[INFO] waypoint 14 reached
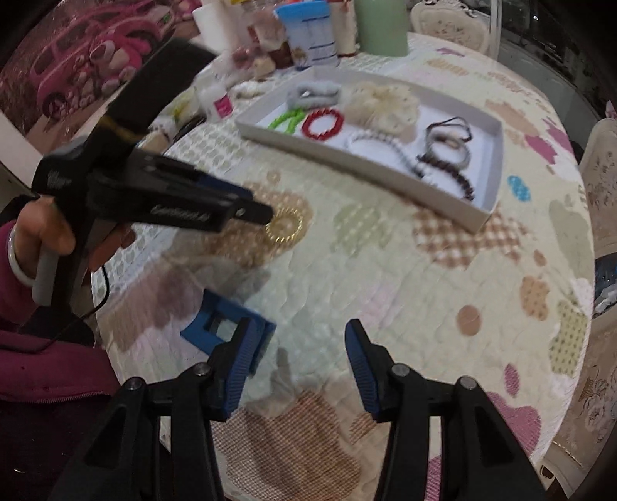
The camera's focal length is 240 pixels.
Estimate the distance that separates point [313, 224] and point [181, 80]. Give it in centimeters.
16.8 centimeters
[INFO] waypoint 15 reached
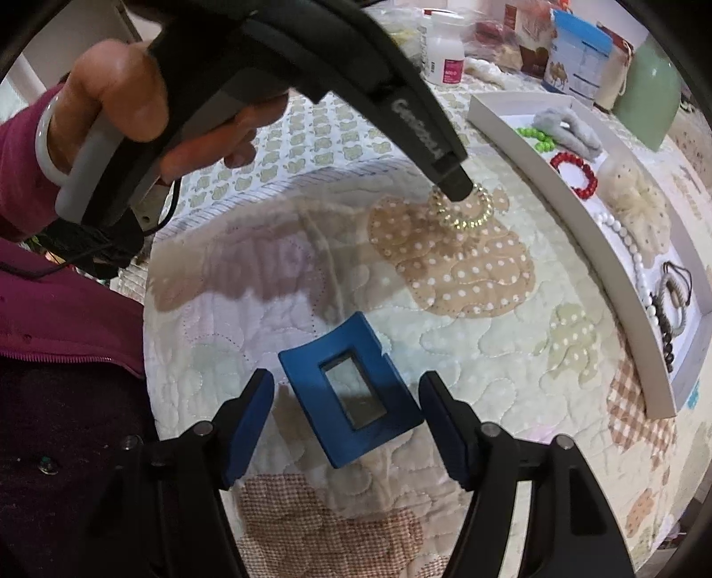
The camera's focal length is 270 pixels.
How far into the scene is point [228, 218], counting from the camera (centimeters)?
21.0 centimeters
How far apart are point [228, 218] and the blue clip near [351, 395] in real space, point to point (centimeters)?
17.4 centimeters
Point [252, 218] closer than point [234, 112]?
Nope
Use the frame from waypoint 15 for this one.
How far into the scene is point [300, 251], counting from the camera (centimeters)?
18.6 centimeters
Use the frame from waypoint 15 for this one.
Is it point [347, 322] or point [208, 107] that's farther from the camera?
Point [347, 322]
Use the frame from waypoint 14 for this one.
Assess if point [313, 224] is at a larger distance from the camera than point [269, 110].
Nope
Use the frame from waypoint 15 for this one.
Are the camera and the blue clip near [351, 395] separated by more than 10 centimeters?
Yep
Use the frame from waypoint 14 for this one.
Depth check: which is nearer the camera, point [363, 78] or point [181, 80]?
Point [181, 80]
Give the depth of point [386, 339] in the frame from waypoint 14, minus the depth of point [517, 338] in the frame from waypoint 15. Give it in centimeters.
2.5 centimeters
